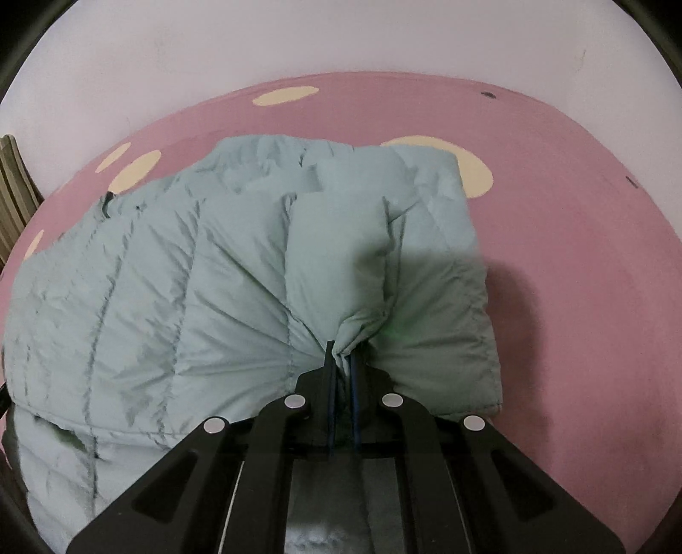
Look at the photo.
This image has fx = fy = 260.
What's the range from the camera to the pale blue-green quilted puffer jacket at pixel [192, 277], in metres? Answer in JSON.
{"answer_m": 0.128}
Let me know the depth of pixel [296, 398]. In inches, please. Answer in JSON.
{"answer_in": 3.0}
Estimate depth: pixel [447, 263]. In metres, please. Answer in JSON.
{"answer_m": 0.124}
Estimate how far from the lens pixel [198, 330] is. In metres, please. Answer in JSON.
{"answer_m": 0.112}
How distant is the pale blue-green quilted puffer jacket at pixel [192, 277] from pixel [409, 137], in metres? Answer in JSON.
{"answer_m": 0.236}
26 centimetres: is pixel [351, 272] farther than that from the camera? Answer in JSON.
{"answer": false}
